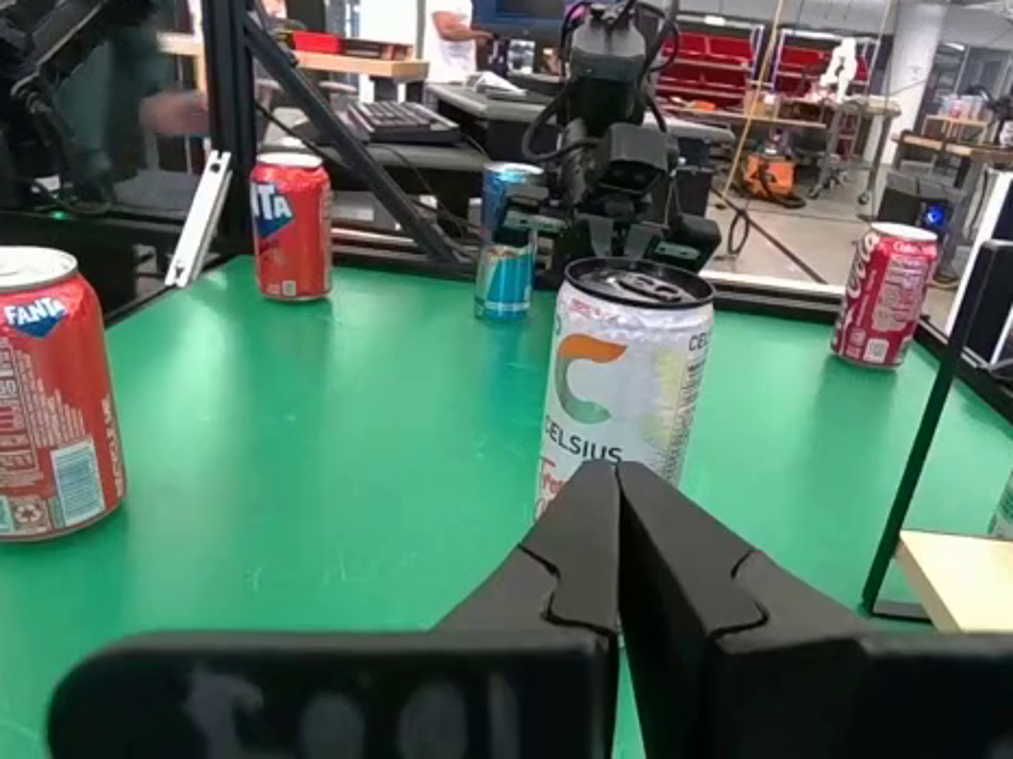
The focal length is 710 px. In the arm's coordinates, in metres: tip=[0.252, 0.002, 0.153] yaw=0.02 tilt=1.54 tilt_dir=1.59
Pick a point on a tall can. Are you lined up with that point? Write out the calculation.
Tall can: pixel (633, 320)
Where the gripper would land if lowered vertically: below the picture
Gap right in the picture ≈ 0.020 m
Gap up in the picture ≈ 0.133 m
Picture right, in the arm's axes = (cos(yaw), sin(yaw)) = (cos(0.02), sin(0.02)) = (1.000, 0.020)
Picture up, in the arm's axes = (-sin(yaw), cos(yaw)) = (-0.020, 1.000)
Move = gap right × picture right + gap up × picture up = 0.020 × (1.000, 0.020) + 0.133 × (-0.020, 1.000) = (0.017, 0.133) m
New position = tip + move = (0.252, 0.002) + (0.017, 0.133) = (0.269, 0.135) m
Distance to move = √(0.017² + 0.133²) = 0.134 m
Lined up (within 0.02 m)? 0.134 ≥ 0.02, so no
